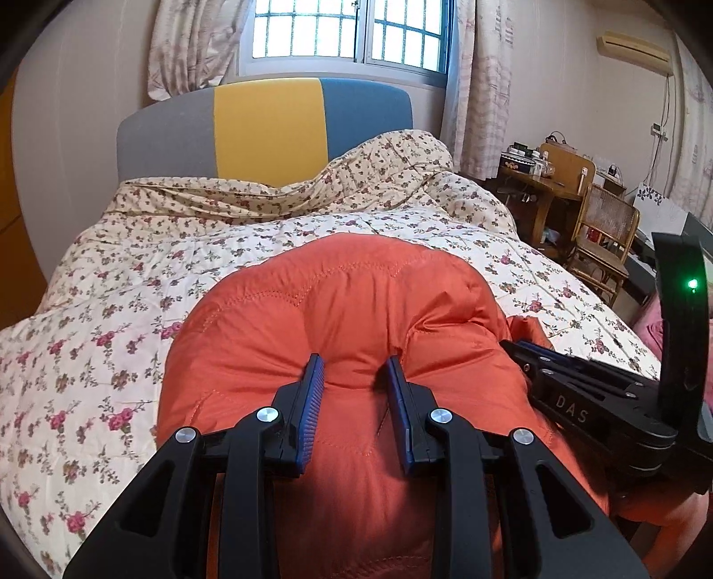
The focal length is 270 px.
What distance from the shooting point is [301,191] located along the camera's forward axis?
0.776 m

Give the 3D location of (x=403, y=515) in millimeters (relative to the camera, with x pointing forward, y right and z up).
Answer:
(64, 14, -67)

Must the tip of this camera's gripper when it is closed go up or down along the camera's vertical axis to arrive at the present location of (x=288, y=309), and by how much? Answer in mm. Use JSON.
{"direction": "up", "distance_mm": 29}

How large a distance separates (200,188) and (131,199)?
0.261 meters

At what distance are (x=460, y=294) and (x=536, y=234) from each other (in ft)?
4.850

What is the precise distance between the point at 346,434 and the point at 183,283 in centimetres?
31.7

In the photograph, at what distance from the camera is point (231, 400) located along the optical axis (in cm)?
9.6

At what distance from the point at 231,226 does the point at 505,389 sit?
0.881 meters

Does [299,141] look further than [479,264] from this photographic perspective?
Yes

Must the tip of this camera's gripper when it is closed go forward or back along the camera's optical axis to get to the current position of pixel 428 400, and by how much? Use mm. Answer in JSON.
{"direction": "back", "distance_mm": 44}

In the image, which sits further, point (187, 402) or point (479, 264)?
point (479, 264)

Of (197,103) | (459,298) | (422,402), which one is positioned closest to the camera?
(422,402)

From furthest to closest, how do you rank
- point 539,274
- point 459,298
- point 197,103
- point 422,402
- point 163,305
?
1. point 197,103
2. point 539,274
3. point 163,305
4. point 459,298
5. point 422,402

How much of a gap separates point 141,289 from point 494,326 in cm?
40.5

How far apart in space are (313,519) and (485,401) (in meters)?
0.080

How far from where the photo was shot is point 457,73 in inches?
35.40

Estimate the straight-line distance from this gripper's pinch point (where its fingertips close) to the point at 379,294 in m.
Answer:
0.038

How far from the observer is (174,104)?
0.593 m

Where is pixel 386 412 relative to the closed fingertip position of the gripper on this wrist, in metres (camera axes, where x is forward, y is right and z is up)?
(-0.027, 0.012, -0.011)

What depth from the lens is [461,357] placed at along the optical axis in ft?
0.384

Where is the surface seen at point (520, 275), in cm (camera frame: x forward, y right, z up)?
(37.4, 25.6, 3.5)

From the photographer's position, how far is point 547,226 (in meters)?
1.439

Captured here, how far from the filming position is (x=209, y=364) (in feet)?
0.344

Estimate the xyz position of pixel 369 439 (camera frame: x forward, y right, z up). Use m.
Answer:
(0.092, 0.005, -0.052)

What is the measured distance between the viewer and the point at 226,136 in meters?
0.700

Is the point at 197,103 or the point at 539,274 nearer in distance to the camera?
the point at 539,274

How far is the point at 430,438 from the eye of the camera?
7.1 centimetres
